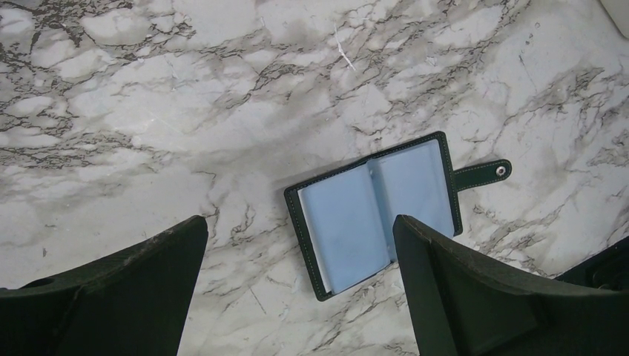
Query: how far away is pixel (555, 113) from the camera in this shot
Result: 0.327 m
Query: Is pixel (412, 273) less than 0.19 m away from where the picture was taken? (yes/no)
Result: yes
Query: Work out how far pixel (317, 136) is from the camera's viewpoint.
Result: 0.263 m
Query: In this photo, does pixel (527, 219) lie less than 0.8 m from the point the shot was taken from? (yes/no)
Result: yes
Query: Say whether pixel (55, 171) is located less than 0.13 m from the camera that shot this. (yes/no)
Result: no
